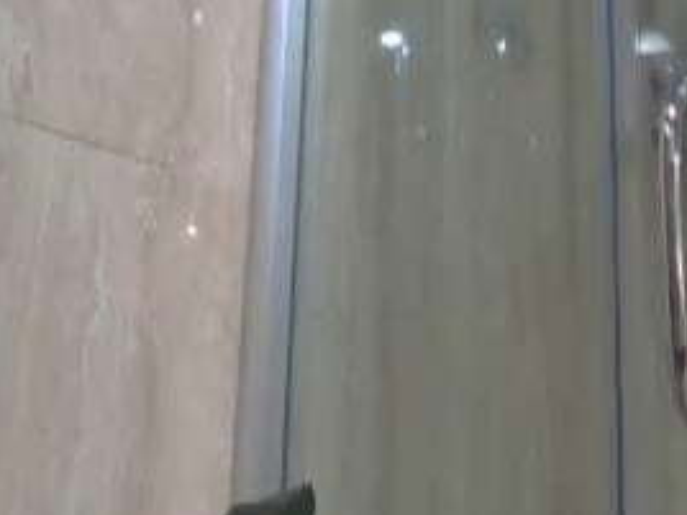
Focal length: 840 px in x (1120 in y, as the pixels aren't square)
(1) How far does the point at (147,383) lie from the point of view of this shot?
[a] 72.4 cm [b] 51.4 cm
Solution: a
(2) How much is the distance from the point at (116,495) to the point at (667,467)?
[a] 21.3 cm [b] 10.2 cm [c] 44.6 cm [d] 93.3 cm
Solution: c
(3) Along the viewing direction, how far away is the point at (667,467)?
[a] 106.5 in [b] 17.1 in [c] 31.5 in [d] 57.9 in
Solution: b
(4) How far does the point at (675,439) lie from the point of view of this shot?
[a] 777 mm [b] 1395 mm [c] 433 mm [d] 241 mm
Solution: c
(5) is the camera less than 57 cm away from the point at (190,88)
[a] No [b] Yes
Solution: a
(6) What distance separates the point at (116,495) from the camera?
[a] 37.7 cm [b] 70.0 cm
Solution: b
